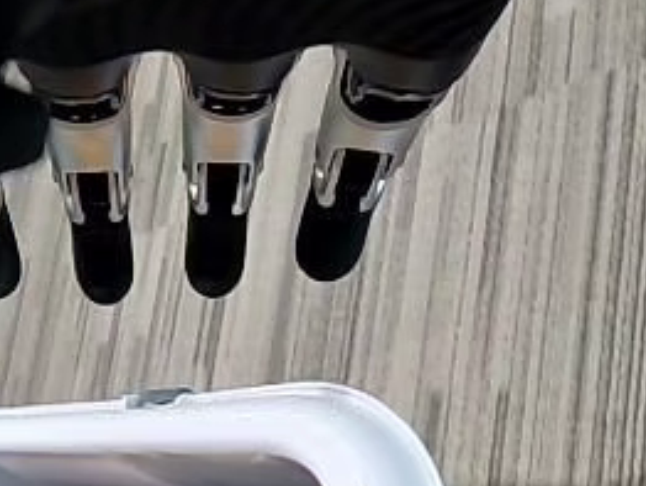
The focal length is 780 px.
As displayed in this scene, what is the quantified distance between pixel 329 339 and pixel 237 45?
703 millimetres

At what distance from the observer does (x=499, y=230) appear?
0.711 meters

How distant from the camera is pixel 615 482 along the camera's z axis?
0.559 m

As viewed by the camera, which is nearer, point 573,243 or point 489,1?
point 489,1

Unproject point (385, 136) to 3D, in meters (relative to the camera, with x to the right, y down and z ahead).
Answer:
(0.010, -0.018, 0.149)

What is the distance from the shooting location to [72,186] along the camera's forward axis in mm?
161

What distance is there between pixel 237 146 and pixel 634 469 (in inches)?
19.12

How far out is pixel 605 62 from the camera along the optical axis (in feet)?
2.368

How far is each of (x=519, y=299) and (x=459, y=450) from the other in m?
0.129

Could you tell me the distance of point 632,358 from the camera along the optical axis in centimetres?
59.3

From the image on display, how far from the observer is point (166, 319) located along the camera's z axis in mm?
964

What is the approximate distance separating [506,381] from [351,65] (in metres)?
0.543

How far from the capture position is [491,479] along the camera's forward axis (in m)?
0.608

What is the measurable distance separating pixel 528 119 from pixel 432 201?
0.098 m

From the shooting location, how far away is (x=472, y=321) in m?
0.685

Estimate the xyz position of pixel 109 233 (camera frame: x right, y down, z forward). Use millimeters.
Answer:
(-47, -3, 174)

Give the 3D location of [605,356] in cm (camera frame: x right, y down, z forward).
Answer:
(20.0, 8.5, 60.6)

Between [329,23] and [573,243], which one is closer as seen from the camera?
[329,23]

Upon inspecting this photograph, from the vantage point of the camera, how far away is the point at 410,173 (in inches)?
31.69

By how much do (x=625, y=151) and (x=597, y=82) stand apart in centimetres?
7.3
